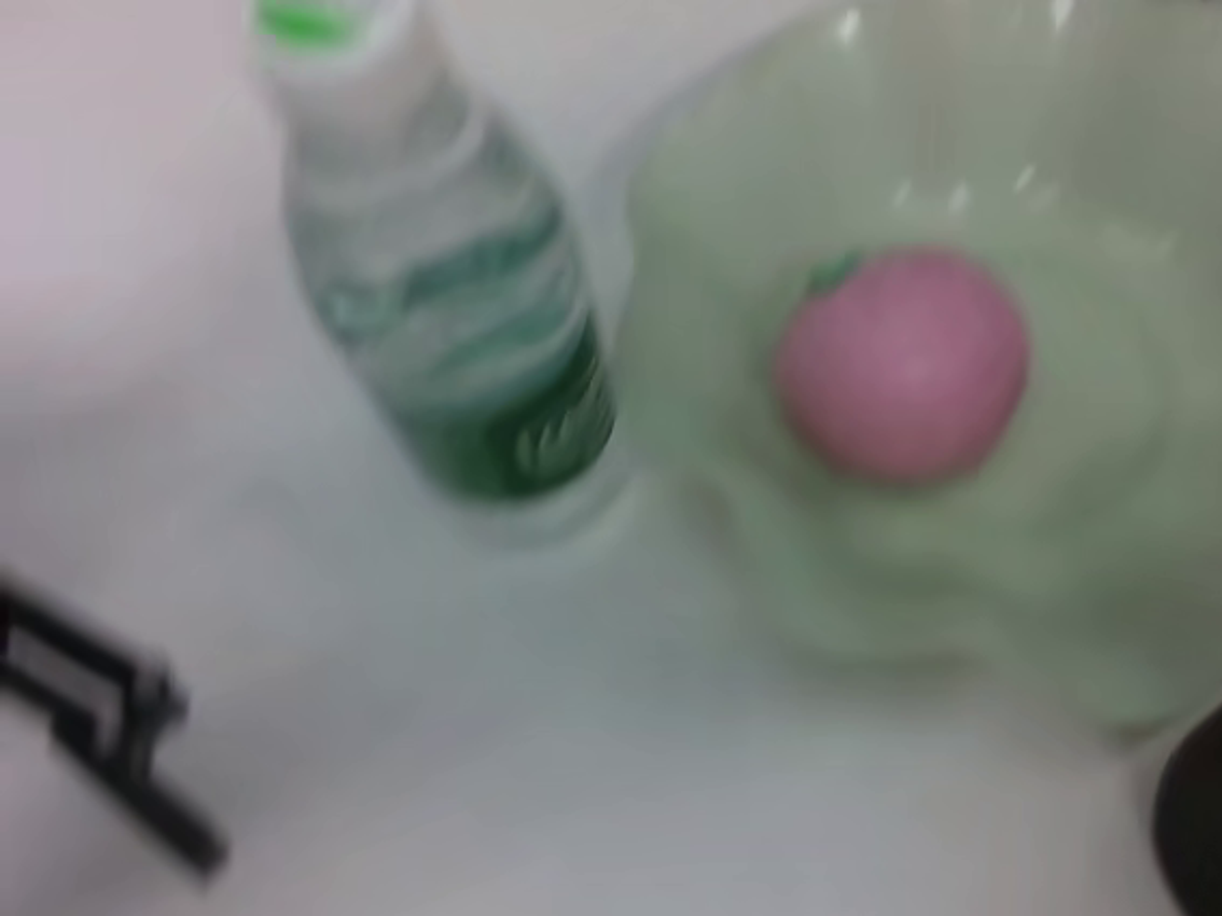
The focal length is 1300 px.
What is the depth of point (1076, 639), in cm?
32.9
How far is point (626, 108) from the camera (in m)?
0.427
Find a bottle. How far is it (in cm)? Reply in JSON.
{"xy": [442, 324], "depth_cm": 26.5}
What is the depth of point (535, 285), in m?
0.268
